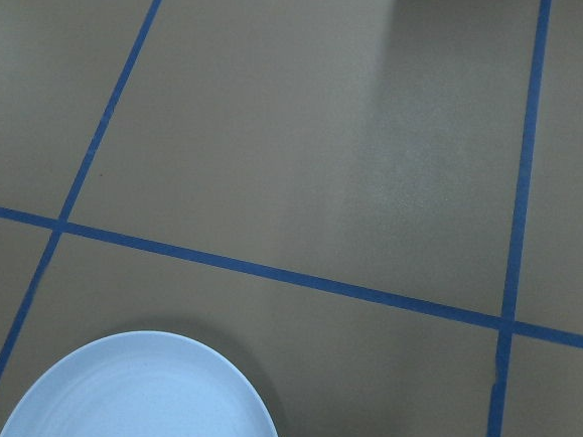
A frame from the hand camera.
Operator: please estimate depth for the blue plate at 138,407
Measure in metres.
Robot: 0.371 metres.
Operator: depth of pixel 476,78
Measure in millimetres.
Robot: 432 millimetres.
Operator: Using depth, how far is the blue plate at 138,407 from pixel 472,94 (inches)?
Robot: 15.6 inches.
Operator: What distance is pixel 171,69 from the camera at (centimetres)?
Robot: 48.1 centimetres.
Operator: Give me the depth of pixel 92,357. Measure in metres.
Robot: 0.374 metres.
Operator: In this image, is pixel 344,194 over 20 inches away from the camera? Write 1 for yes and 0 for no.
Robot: 0
